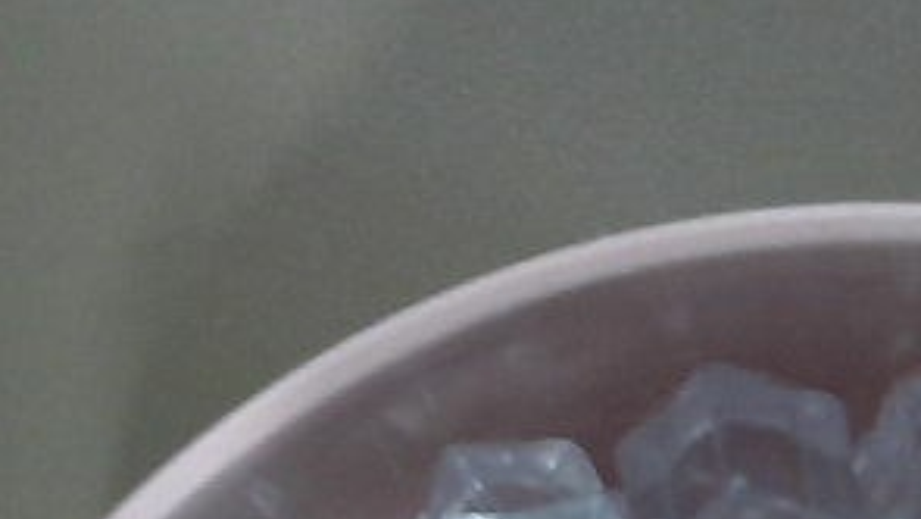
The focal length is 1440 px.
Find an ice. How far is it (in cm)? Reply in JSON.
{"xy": [741, 464], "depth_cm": 18.2}
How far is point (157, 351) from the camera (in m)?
0.231
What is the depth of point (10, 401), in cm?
23.2
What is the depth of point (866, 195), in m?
0.228
